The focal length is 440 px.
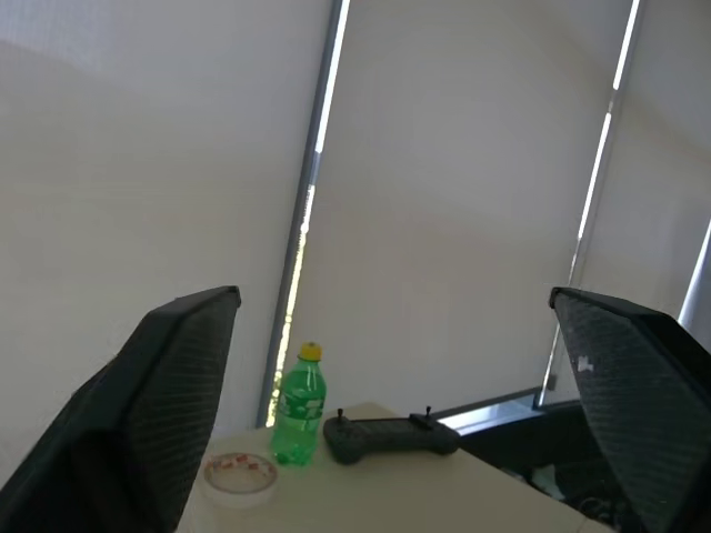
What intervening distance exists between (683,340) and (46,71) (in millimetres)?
654

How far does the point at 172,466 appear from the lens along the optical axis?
0.226 ft

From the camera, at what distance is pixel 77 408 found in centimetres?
6.0

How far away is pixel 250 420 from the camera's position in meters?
0.830

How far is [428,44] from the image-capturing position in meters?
0.893

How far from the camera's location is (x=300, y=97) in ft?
2.438

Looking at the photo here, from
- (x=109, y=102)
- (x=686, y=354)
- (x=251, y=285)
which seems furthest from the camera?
(x=251, y=285)

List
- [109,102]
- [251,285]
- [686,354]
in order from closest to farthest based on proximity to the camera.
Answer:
[686,354]
[109,102]
[251,285]

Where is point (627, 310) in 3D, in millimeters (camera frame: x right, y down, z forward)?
(49, 7, 78)

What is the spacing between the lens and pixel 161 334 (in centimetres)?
7.1

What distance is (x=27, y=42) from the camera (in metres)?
0.498

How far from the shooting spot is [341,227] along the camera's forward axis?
2.841ft

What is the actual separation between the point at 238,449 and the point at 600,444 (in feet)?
1.943

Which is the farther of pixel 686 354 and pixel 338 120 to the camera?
pixel 338 120

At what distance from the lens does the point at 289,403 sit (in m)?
0.588

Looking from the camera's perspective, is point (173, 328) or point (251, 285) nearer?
point (173, 328)

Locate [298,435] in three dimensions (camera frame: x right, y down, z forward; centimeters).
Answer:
(-7.5, 22.4, 58.8)

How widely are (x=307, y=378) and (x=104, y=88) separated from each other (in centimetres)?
45.5

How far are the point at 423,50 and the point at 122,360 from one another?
961mm

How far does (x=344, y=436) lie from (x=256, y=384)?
242 mm

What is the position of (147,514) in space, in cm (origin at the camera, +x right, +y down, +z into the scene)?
(-3.1, 3.7, 6.5)

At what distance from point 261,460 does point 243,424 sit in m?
0.276

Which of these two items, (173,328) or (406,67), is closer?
(173,328)
